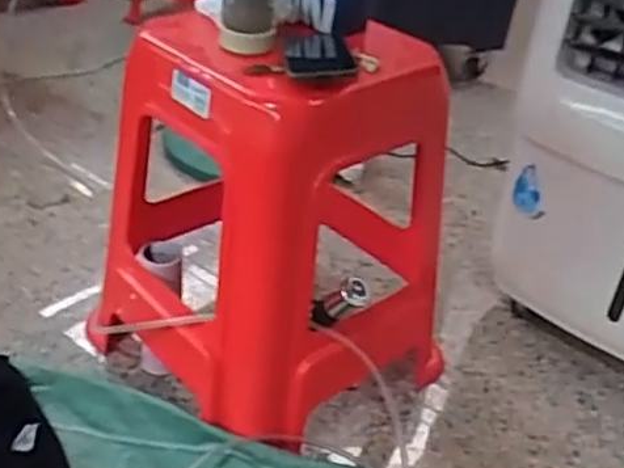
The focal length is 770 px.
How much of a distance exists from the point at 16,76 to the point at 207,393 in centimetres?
116.5

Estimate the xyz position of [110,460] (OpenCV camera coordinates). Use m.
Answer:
(-0.259, 0.292, 0.985)

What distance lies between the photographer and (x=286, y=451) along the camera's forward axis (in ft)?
3.12

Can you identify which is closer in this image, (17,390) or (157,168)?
(17,390)

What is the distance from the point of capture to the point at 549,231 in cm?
115.2

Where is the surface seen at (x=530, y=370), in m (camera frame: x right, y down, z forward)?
(0.340, 0.213, 1.226)

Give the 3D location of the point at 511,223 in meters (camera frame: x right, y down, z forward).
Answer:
(0.302, -0.016, 1.184)

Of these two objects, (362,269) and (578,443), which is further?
(362,269)

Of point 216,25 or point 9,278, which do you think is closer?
point 216,25

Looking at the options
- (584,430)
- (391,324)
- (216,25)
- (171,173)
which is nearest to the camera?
(216,25)

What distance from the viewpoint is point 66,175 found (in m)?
1.53

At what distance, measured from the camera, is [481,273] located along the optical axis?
1404 millimetres

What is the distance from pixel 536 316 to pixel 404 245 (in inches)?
10.28

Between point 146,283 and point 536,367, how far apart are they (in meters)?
0.63

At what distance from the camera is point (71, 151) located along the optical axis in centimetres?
158.5

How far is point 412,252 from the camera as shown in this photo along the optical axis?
1.22 metres

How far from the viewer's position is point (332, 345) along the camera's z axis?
96.4 cm

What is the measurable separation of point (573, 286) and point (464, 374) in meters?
0.21

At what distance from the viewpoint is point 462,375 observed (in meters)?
1.21

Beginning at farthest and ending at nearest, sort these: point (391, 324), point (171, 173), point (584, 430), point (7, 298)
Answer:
point (171, 173), point (7, 298), point (584, 430), point (391, 324)

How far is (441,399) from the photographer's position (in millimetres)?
1163

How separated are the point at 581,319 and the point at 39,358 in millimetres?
819

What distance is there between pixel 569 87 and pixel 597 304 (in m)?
0.34
